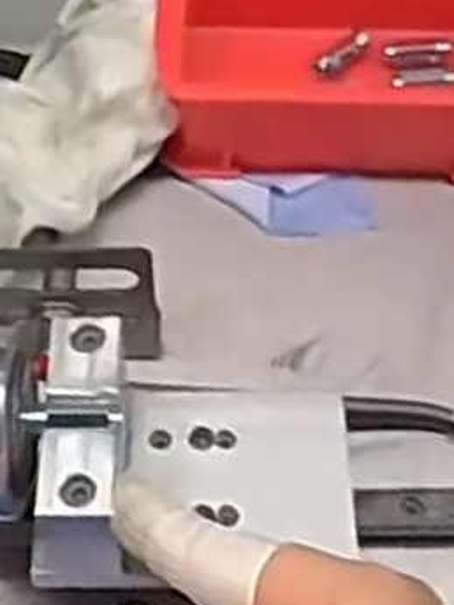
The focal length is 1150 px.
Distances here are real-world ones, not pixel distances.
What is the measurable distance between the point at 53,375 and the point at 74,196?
0.405 feet

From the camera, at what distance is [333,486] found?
350 millimetres

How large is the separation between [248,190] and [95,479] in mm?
180

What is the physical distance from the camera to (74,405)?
1.046ft

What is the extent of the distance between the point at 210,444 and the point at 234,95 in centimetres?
13.8

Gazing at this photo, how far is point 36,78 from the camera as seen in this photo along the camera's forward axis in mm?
467

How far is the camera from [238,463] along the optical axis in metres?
0.355

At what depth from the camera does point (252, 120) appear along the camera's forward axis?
1.445 feet

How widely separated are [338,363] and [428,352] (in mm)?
33

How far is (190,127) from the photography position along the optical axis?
451 millimetres

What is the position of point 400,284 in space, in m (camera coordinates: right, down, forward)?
(0.065, -0.007, 0.444)

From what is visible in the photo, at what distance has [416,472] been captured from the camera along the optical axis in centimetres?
38.6

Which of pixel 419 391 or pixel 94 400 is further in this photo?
pixel 419 391

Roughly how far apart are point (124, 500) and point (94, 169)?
0.567 ft

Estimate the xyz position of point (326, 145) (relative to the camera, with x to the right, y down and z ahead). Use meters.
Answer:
(0.038, -0.061, 0.443)

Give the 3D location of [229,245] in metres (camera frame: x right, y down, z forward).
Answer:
(0.001, -0.023, 0.455)

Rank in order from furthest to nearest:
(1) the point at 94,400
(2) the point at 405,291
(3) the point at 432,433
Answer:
(2) the point at 405,291
(3) the point at 432,433
(1) the point at 94,400

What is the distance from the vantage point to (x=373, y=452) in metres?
0.391

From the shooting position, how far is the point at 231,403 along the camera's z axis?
0.366m

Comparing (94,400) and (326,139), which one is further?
(326,139)

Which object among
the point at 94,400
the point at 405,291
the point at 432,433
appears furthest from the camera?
the point at 405,291

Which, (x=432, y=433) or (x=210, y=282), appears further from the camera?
(x=210, y=282)

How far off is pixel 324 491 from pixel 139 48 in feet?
0.618
